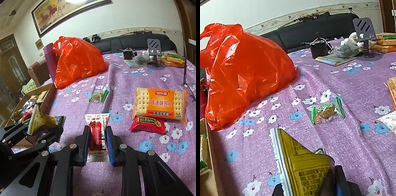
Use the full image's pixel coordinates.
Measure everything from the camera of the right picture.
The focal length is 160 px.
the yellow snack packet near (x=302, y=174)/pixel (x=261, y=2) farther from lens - Pixel (x=261, y=2)
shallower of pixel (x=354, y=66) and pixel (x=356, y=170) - Pixel (x=356, y=170)
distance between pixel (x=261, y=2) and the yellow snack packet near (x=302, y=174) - 178.2 centimetres
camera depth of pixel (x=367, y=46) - 43.6 centimetres
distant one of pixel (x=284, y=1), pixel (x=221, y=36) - Pixel (x=284, y=1)
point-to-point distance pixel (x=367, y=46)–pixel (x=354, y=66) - 11.5 centimetres
